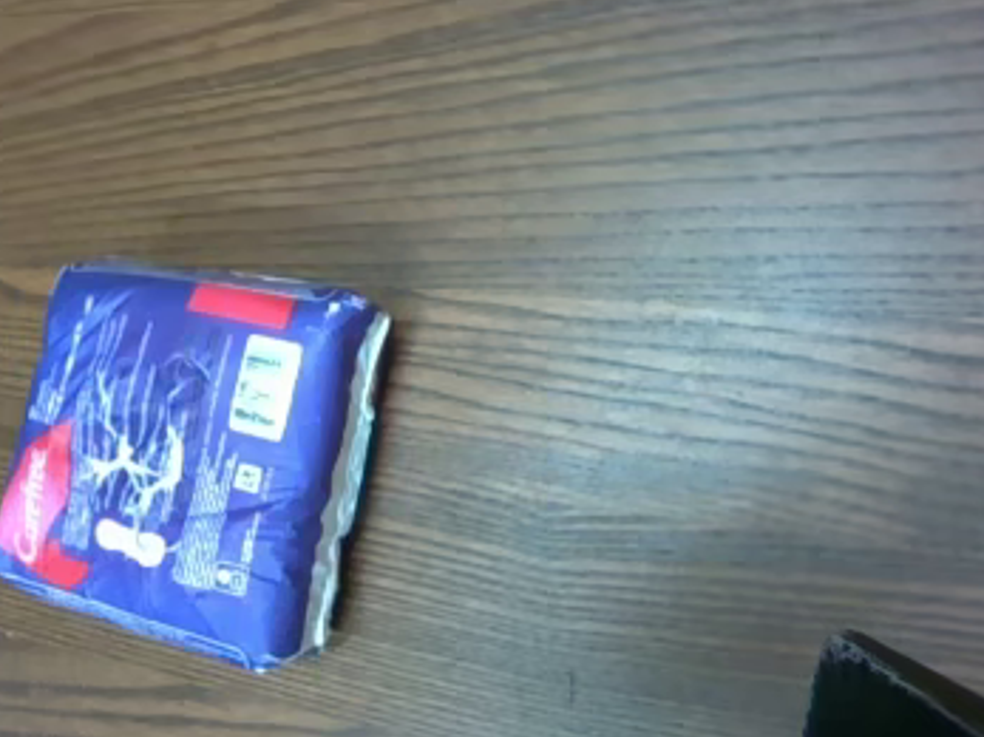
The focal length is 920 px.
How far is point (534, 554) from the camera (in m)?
0.324
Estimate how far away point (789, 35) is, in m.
0.311
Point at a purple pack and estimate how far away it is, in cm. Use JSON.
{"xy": [174, 525], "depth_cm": 30.5}
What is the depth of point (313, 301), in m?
0.310
